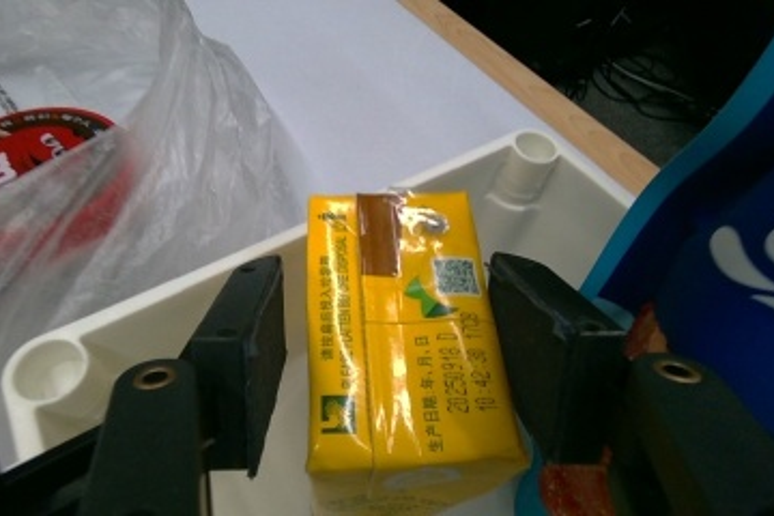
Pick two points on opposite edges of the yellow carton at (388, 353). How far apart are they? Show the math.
Real size ≈ 3.7 cm
Edge pixels: (310, 353), (499, 353)
Size in pixels = 499 - 310 = 189 px
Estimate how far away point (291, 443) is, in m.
0.184
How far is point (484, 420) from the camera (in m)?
0.084
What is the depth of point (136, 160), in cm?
15.2
